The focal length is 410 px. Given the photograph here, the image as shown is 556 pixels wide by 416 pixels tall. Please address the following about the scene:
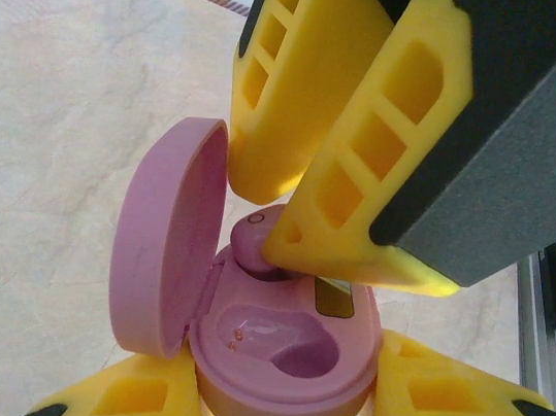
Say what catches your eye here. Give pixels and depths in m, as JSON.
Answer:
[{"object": "open purple charging case", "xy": [218, 369], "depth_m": 0.070}]

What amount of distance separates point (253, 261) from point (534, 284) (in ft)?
1.25

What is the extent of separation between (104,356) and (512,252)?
0.24m

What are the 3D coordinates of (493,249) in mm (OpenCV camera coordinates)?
(38, 7, 71)

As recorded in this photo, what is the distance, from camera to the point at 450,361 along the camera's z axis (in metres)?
0.07

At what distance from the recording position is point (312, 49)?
0.293ft

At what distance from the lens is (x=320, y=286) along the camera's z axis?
92 millimetres

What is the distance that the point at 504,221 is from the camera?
0.07 meters

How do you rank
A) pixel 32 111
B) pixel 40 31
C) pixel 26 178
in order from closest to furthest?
1. pixel 26 178
2. pixel 32 111
3. pixel 40 31

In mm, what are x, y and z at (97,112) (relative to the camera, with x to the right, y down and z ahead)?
(-177, -94, 397)

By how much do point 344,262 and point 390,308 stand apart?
270 mm

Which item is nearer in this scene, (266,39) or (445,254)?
(445,254)

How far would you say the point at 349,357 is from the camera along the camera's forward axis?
74 millimetres

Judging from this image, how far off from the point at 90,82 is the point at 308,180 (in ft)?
1.39

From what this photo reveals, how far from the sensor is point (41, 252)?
282 mm

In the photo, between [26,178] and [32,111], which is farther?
[32,111]

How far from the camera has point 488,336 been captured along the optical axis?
1.057ft

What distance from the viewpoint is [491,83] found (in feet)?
0.16
